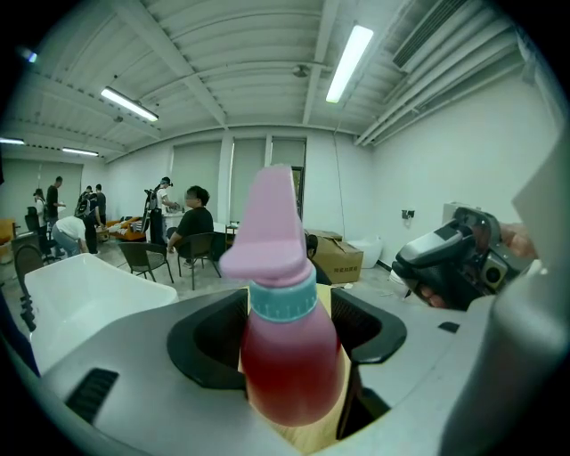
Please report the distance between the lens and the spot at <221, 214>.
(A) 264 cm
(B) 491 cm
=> A
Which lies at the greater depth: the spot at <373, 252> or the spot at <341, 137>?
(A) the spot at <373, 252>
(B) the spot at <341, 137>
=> B
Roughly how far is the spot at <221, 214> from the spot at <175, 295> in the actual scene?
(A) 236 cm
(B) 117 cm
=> A
